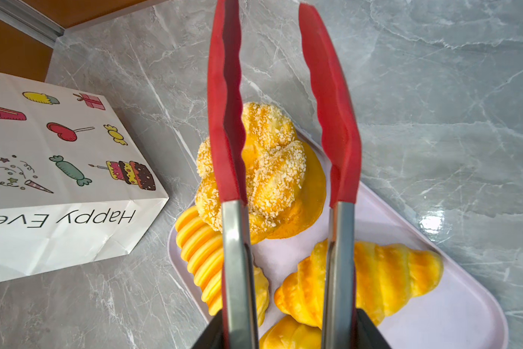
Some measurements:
Query: How far should the end effector advance along its axis to be level with the tray at (444, 329)? Reply in plain English.
Result: Around 76 mm to go.
Query: In the hand cam, gripper up or down to aim squarely at the tray at (444, 329)? Reply in plain English.
Result: Direction: down.
Query: Give the horizontal offset in the image from the fingertips to the tray at (444, 329). Reply in plain English.
Result: 129 mm right to line up with the tray at (444, 329).
